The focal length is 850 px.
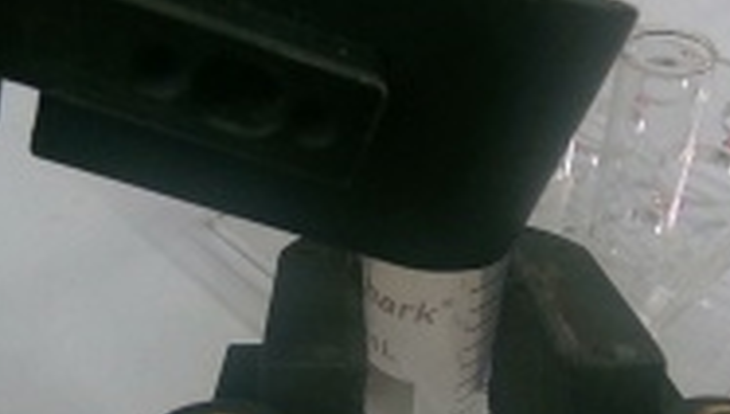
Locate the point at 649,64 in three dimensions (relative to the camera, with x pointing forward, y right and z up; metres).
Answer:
(0.134, 0.044, 0.022)

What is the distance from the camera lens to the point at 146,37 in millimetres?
63

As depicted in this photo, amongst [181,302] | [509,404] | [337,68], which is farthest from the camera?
[181,302]

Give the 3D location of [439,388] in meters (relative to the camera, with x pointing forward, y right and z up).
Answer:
(0.095, 0.008, -0.021)

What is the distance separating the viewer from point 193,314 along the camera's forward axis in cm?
24.3

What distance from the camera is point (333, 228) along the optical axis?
0.077 meters

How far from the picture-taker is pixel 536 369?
0.275ft

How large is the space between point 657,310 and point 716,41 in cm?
22.9

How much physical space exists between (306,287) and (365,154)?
0.024 meters

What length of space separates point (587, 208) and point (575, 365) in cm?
8.9

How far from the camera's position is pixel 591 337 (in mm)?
79

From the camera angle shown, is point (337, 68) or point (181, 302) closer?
point (337, 68)

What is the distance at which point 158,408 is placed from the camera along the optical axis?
21.8cm

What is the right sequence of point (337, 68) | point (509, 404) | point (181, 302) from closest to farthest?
1. point (337, 68)
2. point (509, 404)
3. point (181, 302)

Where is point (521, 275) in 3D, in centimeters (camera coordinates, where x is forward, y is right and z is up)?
(9.2, 1.7, -0.8)

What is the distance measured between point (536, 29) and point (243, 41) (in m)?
0.022

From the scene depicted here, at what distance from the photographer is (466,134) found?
0.071 meters

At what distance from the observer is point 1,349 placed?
23.6cm

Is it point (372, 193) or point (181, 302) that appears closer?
point (372, 193)

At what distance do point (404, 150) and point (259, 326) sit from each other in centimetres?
17.4

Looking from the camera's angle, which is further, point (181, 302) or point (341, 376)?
point (181, 302)

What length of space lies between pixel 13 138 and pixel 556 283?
0.890ft

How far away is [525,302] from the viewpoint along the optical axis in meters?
0.089
